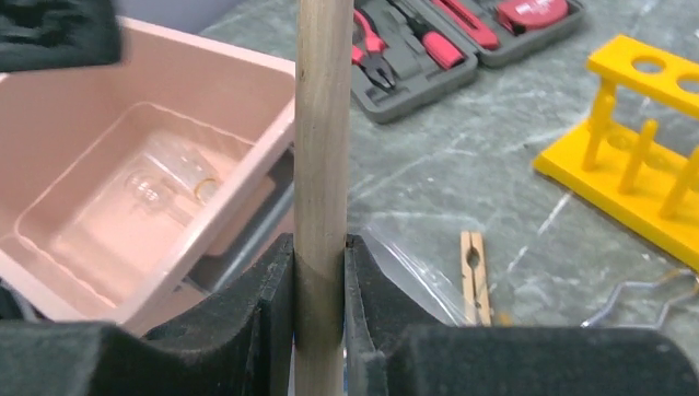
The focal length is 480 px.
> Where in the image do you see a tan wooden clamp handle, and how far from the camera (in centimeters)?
323,112, 11.7 cm
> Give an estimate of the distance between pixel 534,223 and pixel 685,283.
10.6 cm
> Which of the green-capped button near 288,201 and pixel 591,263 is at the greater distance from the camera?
not in frame
